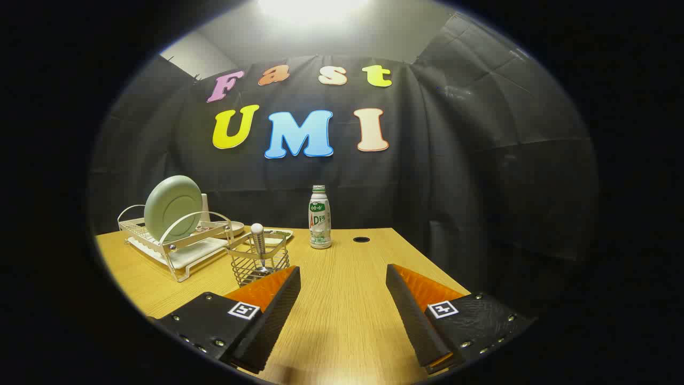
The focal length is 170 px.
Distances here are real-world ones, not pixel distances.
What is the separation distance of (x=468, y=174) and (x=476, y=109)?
323mm

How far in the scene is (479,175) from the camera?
52.4 centimetres

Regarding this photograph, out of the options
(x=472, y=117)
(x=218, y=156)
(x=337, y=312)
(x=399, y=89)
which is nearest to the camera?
(x=337, y=312)

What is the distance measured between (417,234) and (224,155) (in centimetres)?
117.7

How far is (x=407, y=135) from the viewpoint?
2.836 feet

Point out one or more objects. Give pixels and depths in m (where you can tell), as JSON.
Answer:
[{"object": "wire basket", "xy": [258, 263]}, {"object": "plate", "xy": [173, 207]}, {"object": "bottle", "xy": [320, 218], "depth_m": 0.468}, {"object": "dish rack", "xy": [179, 243]}, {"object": "tabletop", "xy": [342, 299], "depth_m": 0.223}]

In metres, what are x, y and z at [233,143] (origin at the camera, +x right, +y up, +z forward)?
(-0.638, 0.360, 0.786)

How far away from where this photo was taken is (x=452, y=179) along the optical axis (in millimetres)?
680

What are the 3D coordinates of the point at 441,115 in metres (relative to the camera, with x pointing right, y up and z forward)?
(0.481, 0.489, 0.700)

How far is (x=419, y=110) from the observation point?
846 millimetres

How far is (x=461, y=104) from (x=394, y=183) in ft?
1.900

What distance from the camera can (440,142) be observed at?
29.05 inches

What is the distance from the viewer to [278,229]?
2.160ft

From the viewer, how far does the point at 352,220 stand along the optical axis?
859mm

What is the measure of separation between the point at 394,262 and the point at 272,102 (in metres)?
1.077

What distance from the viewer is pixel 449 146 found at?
2.249 ft

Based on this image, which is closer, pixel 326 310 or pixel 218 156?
pixel 326 310

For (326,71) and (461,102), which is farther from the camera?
(326,71)
